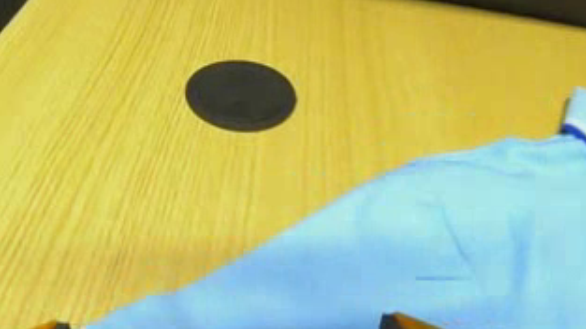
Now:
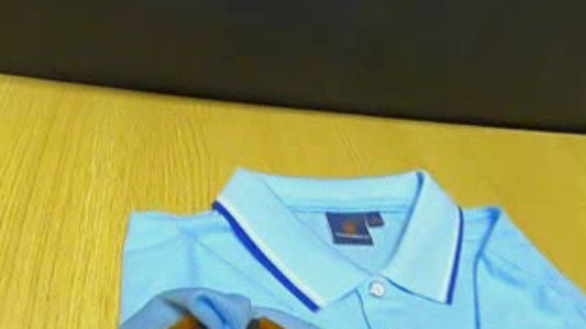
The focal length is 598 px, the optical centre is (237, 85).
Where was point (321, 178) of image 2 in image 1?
out of view
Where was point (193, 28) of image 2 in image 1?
out of view
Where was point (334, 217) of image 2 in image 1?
out of view
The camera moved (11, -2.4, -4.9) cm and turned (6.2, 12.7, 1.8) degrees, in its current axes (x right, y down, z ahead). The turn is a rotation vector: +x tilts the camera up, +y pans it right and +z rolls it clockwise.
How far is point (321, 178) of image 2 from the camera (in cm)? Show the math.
In image 1: out of view, so can't triangulate
Depth by eye ≈ 36.1 cm
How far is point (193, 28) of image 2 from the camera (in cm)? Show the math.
In image 1: out of view, so can't triangulate
Depth by eye ≈ 40.1 cm
